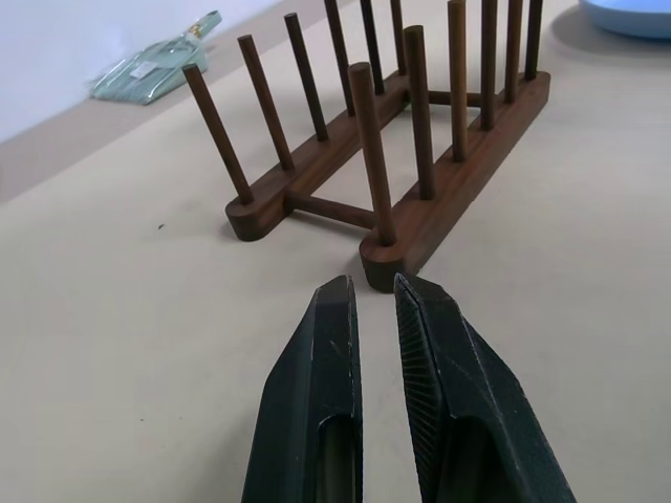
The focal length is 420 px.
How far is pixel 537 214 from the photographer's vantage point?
20.9 cm

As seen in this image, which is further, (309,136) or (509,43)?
(309,136)

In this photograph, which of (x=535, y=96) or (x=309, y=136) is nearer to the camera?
(x=535, y=96)

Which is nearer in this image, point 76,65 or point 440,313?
point 440,313

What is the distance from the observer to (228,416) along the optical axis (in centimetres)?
15.7

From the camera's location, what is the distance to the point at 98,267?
0.842 ft

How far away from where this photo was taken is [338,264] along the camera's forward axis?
212 millimetres

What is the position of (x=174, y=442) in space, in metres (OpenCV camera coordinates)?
(-0.060, 0.071, 0.154)

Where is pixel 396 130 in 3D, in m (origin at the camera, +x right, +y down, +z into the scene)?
(0.046, -0.092, 0.312)

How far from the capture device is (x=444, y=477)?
0.064 meters

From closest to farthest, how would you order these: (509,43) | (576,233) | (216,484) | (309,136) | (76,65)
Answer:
(216,484)
(576,233)
(509,43)
(309,136)
(76,65)

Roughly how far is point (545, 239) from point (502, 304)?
47mm

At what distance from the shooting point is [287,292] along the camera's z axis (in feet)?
0.670

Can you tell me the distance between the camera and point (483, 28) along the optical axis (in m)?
0.215

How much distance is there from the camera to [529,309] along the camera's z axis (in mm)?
166

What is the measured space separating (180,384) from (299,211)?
125mm

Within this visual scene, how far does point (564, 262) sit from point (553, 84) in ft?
0.648

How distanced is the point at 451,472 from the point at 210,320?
0.158 meters

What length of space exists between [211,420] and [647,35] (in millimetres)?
413

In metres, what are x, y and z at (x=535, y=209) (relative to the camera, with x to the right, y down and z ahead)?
(0.102, -0.022, 0.212)

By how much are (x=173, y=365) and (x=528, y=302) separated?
15.4 cm

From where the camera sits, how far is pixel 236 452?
0.478ft

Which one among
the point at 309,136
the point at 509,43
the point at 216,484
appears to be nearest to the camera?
the point at 216,484
